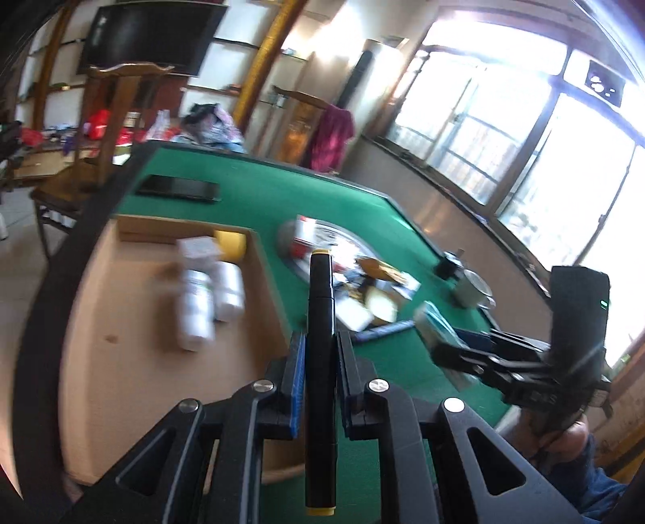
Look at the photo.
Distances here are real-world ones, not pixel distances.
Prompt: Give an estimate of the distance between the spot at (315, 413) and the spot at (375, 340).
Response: 25.4 cm

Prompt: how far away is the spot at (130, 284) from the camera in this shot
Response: 21.9 cm

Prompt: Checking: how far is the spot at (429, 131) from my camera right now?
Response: 164.5 cm

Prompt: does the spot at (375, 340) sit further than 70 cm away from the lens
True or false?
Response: false

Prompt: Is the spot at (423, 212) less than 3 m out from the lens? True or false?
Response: true

